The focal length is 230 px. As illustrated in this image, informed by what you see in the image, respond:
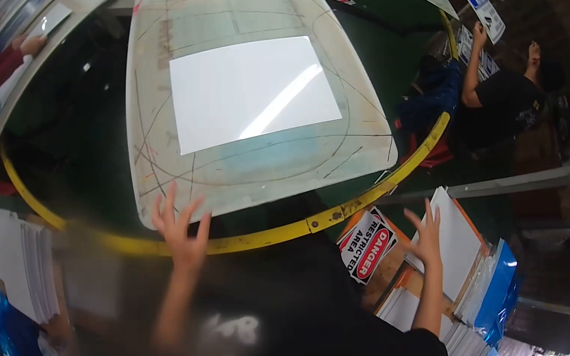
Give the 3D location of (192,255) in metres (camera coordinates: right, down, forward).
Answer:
(-0.135, 0.112, 0.305)

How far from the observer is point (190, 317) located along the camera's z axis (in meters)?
0.286

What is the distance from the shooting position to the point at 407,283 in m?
0.567

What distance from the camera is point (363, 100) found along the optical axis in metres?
0.515

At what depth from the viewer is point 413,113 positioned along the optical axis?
0.989 m

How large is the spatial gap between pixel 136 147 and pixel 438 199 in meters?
0.823

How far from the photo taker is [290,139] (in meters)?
0.466

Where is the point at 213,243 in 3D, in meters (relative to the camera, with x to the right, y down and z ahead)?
(-0.183, 0.168, 0.553)

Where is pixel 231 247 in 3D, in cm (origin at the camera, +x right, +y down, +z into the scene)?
(-13.5, 17.6, 55.4)

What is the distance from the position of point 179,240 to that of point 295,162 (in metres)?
0.269

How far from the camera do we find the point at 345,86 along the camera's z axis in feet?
1.680

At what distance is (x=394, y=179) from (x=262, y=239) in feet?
1.449

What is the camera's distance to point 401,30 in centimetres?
121.4

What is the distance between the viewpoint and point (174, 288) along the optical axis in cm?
29.9

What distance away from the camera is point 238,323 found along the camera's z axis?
0.228 m
